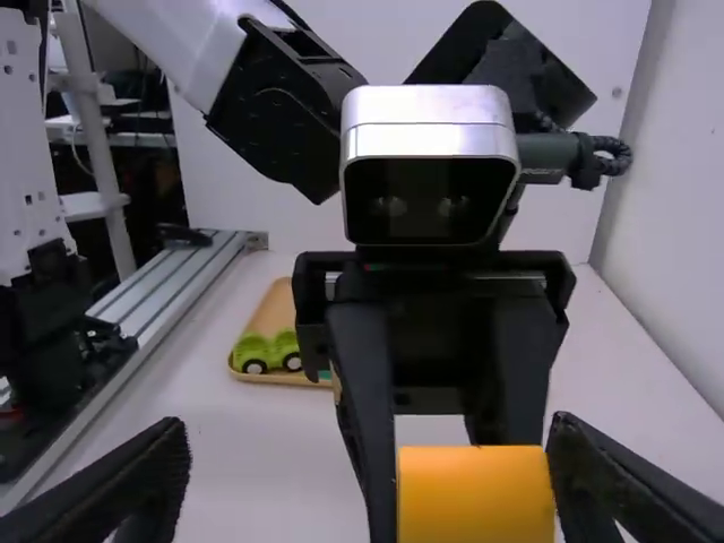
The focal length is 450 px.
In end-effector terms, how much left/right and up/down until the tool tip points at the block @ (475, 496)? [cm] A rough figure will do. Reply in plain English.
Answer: To face the block @ (475, 496) head-on, the hand should translate 2 cm to the right and 0 cm down.
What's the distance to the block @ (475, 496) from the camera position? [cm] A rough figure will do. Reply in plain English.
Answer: Seen from the camera, the block @ (475, 496) lies at a depth of 8 cm.
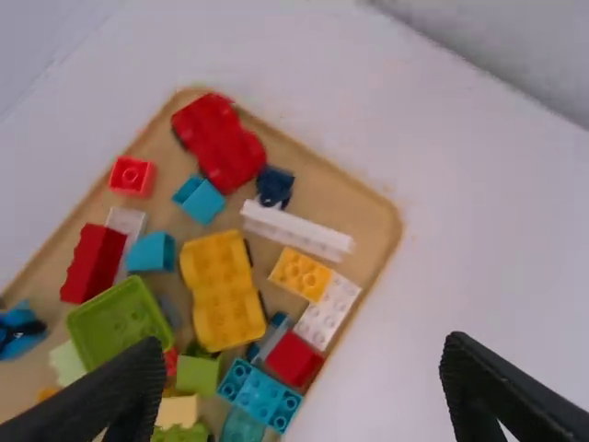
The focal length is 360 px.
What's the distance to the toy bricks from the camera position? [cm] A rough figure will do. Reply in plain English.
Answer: Seen from the camera, the toy bricks lie at a depth of 31 cm.
